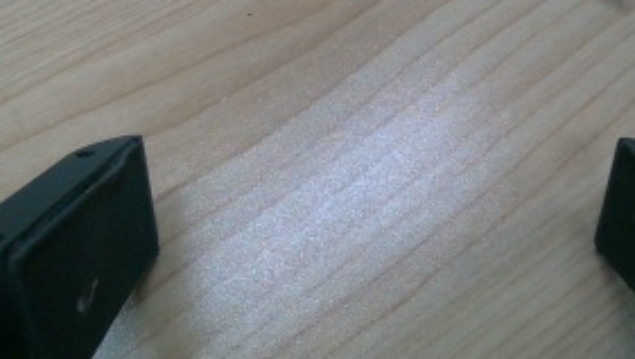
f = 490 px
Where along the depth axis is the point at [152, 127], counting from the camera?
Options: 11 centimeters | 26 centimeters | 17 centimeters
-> 11 centimeters
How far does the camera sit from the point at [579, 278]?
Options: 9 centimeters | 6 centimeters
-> 9 centimeters
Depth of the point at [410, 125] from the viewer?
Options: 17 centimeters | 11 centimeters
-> 11 centimeters
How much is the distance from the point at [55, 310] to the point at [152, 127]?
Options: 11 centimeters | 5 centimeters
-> 5 centimeters
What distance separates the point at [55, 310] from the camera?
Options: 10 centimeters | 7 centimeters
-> 7 centimeters
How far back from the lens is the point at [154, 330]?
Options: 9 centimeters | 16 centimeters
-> 9 centimeters
